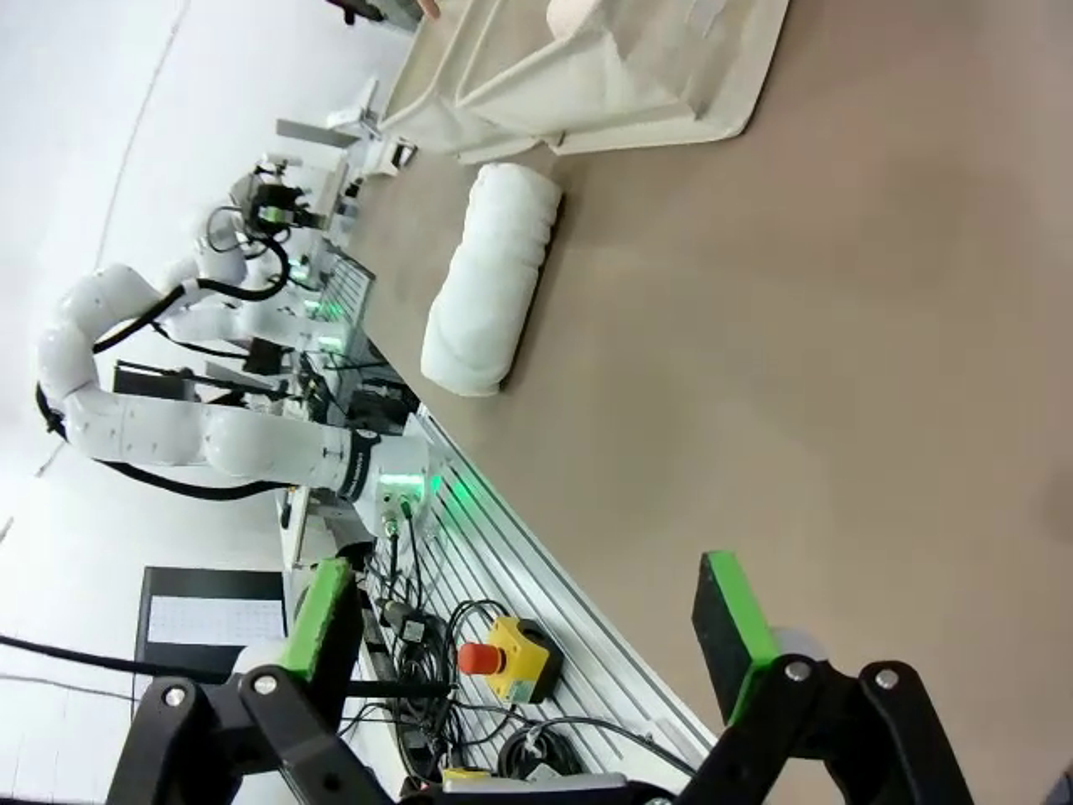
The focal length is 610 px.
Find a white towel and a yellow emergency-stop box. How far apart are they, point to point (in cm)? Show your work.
White towel: pixel (492, 275), depth ≈ 51.3 cm
Yellow emergency-stop box: pixel (505, 646), depth ≈ 64.0 cm
Gap across the image ≈ 37.6 cm
Depth gap = 64.0 - 51.3 = 12.7 cm
Distance = √(gap across the image² + depth gap²) = √(37.6² + 12.7²) = 39.7 cm
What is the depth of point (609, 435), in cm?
41.8
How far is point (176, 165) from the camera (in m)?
3.856
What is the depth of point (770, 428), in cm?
30.1
